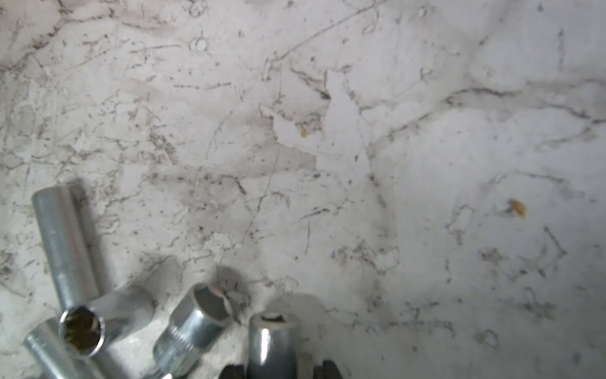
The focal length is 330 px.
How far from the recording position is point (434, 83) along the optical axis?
0.346 ft

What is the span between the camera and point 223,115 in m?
0.110

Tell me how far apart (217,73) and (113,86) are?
0.130 feet

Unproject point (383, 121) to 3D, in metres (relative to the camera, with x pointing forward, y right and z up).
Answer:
(0.105, 0.025, 0.020)

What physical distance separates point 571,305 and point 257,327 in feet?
0.286

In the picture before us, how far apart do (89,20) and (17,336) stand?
0.112 meters

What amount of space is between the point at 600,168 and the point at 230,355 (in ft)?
0.395

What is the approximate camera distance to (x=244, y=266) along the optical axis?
104mm

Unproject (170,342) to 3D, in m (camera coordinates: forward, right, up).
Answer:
(0.091, -0.039, -0.042)

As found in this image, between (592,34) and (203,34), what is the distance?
120 millimetres

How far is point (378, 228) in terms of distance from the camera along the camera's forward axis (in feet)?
0.335

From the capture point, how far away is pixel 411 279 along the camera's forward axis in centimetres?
10.0

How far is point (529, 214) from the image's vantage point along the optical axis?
0.325 feet

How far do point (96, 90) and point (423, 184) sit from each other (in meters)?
0.118

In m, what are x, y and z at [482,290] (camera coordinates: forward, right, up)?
(0.098, 0.051, -0.027)

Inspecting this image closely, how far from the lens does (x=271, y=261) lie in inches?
4.08

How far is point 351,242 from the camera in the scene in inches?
4.03

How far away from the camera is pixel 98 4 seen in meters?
0.119
